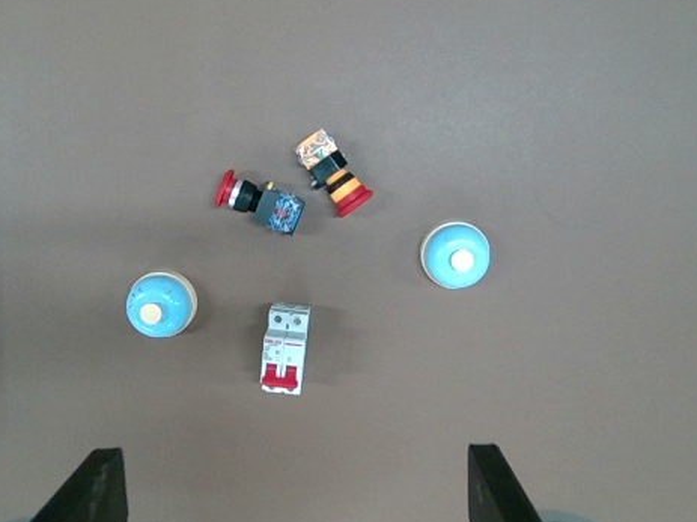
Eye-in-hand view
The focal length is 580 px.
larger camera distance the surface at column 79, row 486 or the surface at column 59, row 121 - the surface at column 59, row 121
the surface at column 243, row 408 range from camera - 23.0 in
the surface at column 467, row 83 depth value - 20.9 in
